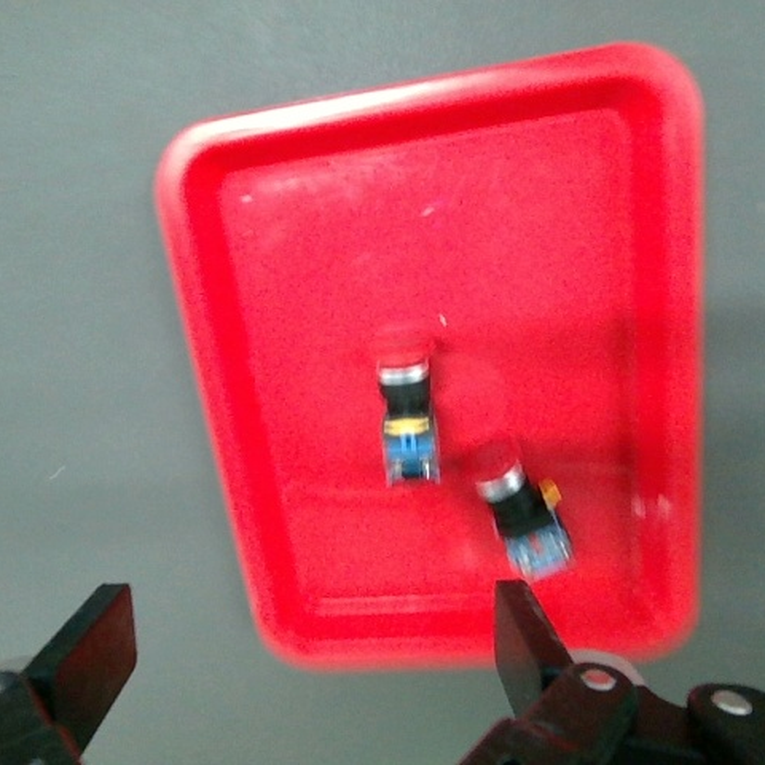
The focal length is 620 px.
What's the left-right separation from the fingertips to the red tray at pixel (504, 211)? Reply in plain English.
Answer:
The lateral shift required before the jaws line up with the red tray is 89 mm to the right.
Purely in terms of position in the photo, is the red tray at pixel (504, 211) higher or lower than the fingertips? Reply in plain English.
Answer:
In the photo, the red tray at pixel (504, 211) appears higher than the fingertips.
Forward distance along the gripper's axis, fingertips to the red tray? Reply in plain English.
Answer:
The forward offset of the red tray from the gripper's fingertips along the tool axis is 175 mm.
